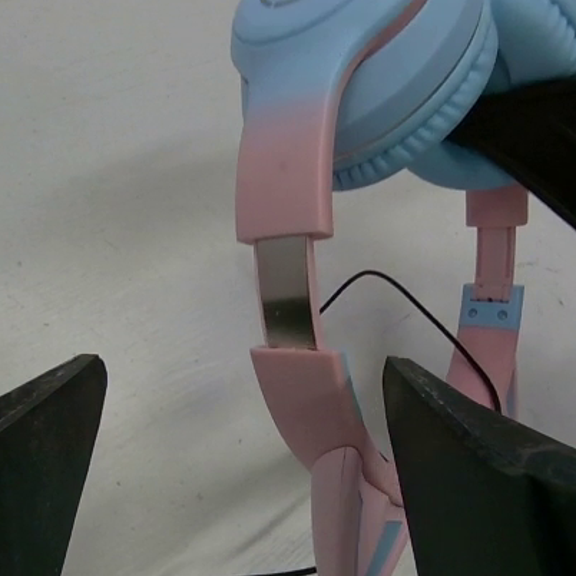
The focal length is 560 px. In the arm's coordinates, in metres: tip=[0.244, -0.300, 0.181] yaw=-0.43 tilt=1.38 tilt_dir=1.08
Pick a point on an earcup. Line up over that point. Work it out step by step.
Earcup: at (538, 10)
Spot straight below the gripper: (158, 481)
Offset right in the image ~ 0.085 m
Offset up in the image ~ 0.117 m
Image right, in the arm's axes = (cos(yaw), sin(yaw)) = (cos(-0.43), sin(-0.43)) = (0.909, -0.417)
Image up, in the arm's axes = (-sin(yaw), cos(yaw)) = (0.417, 0.909)
Move = offset right * image right + offset up * image up = 0.085 * (0.909, -0.417) + 0.117 * (0.417, 0.909) = (0.126, 0.071) m
Target = tip + move = (0.244, -0.300) + (0.126, 0.071) = (0.370, -0.229) m
Length of the move = sqrt(0.126**2 + 0.071**2) = 0.145 m
Lined up before the move (within 0.02 m)? 0.145 >= 0.02, so no
